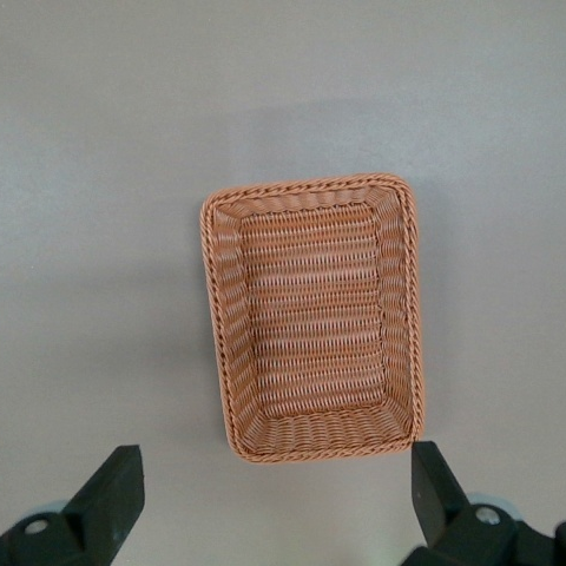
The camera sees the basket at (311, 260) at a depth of 58.4 centimeters.
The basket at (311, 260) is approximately 24.3 centimeters in width.
